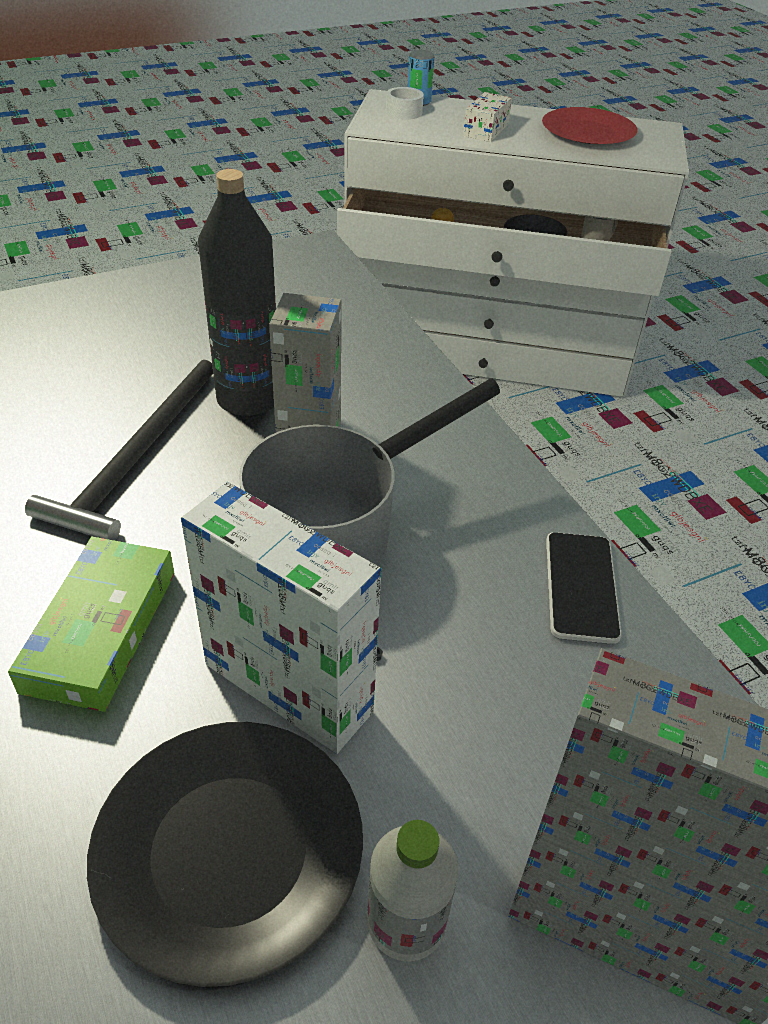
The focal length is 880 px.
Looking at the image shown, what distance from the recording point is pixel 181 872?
29.23 inches

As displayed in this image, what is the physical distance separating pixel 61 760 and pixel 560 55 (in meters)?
4.97

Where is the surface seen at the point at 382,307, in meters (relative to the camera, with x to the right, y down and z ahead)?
(-0.002, -0.323, 1.397)

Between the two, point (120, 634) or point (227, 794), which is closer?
point (227, 794)

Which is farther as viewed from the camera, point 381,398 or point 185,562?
point 381,398

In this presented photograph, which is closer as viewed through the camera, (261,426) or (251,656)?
(251,656)

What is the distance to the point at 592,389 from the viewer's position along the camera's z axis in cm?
258.7

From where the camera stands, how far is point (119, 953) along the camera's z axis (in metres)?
0.70

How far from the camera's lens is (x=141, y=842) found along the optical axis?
2.482 ft

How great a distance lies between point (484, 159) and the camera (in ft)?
7.18

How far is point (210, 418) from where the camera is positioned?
1.18 m

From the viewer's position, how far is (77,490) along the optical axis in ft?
3.52

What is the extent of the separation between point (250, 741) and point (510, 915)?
27.3cm

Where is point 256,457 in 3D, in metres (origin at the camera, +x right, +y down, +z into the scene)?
(-0.145, -0.062, 1.006)

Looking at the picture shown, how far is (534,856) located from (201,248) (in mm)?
758

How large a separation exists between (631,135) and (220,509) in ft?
6.27

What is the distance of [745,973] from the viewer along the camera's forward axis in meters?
0.63
